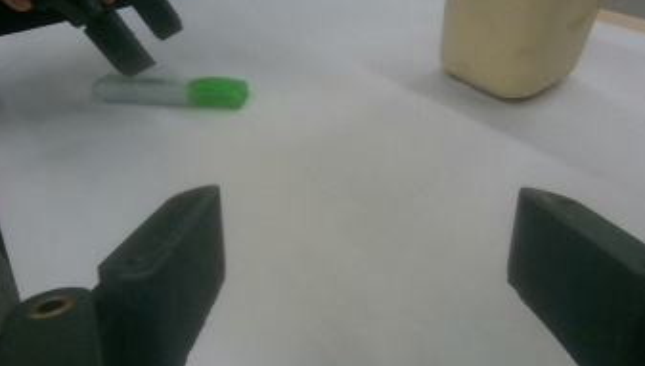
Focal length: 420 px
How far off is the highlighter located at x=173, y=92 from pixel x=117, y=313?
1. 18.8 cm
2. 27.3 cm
2
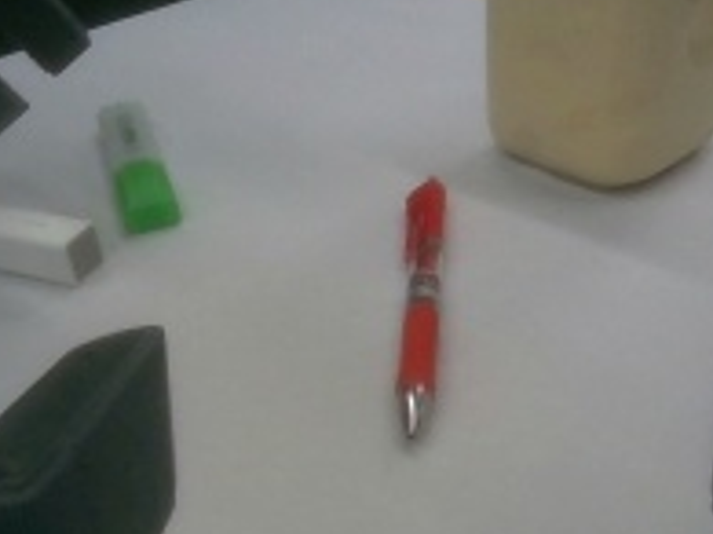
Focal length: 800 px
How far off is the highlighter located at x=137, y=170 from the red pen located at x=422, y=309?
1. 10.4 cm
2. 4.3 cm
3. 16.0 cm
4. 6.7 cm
3
